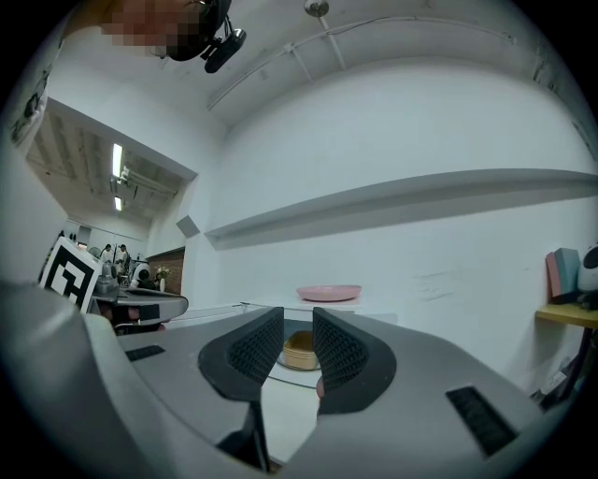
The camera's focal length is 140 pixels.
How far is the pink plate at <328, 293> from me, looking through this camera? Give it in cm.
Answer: 40.8 cm
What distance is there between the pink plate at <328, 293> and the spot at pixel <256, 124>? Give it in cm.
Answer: 179.3 cm
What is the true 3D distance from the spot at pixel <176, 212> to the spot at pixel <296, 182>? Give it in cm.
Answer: 268.8 cm
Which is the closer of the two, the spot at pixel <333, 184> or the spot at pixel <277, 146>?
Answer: the spot at pixel <333, 184>
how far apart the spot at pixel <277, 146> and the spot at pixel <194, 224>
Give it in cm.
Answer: 103.3 cm
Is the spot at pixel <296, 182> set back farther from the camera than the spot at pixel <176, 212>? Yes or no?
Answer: no
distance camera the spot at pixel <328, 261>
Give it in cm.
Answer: 76.6 cm
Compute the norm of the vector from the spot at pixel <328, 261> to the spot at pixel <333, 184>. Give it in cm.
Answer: 41.0 cm
